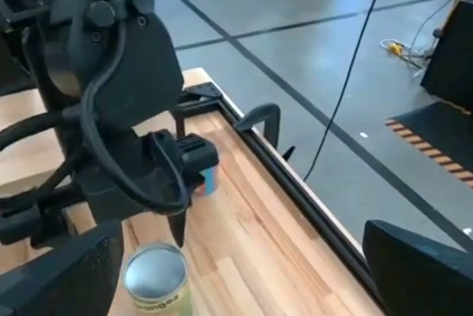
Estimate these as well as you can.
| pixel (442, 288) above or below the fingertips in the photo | below |
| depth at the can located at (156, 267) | 382 millimeters |
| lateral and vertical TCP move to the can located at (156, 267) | 72 millimeters left, then 172 millimeters down |
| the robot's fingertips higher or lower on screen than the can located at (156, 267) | higher |
